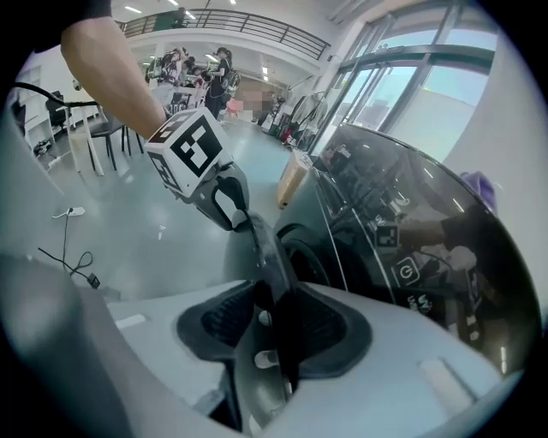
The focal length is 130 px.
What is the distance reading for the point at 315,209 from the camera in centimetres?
23.5

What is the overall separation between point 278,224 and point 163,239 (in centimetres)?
80.8

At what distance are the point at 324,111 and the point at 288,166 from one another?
219.2 cm

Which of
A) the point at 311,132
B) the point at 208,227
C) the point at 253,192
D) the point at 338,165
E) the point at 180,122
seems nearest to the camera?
the point at 180,122

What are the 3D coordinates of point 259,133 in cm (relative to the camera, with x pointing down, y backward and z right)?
(-233.0, -313.6, -44.7)

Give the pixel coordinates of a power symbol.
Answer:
(404, 273)

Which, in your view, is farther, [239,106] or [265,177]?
[239,106]

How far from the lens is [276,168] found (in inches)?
76.63

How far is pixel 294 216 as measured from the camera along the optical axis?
317mm

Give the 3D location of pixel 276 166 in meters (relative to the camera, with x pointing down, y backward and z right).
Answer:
(-0.836, -1.997, 0.013)

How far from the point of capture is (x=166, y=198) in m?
0.88

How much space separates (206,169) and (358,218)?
197 millimetres

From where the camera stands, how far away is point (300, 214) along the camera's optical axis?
286 mm

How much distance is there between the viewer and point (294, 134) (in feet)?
8.76

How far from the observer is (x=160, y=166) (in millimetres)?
117

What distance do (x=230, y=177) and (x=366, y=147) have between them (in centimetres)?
21.9

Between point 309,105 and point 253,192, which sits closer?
point 253,192

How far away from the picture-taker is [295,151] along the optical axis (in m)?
1.28
